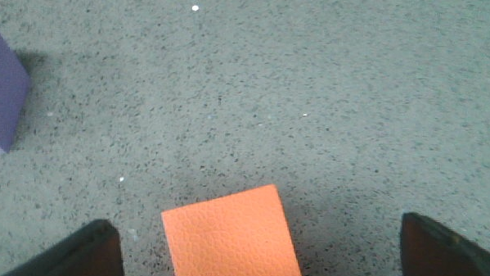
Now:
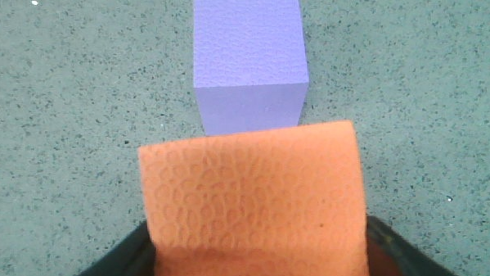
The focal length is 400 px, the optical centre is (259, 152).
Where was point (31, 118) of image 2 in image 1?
out of view
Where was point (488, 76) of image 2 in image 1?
[221, 124]
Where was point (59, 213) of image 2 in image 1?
out of view
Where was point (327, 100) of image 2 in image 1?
[53, 127]
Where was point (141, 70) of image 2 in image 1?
out of view
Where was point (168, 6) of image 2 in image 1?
out of view
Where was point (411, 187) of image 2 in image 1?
hidden
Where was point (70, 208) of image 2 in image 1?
out of view
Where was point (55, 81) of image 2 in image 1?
out of view
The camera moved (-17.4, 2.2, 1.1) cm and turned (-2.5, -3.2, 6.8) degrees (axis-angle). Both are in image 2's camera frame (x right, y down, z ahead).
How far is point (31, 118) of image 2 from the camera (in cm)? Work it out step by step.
Same point in image 1: out of view, so can't triangulate
Depth by eye ~ 26.5 cm
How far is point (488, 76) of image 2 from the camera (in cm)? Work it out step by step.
Same point in image 1: (221, 124)
Lens distortion: small
Corrected for the turn = (221, 124) rotated by (2.5, 3.2, -6.8) degrees = (239, 110)
Disparity in x = 239 - 488 = -249 px
Pixels from centre = 239 - 259 = -20 px
Depth = (focal length * move right - pixels from centre * move ahead) / disparity = (400 * (-17.4) - (-20) * 1.1) / (-249) = (-6960 - (-22)) / (-249) = -6938 / (-249) = 27.9 cm
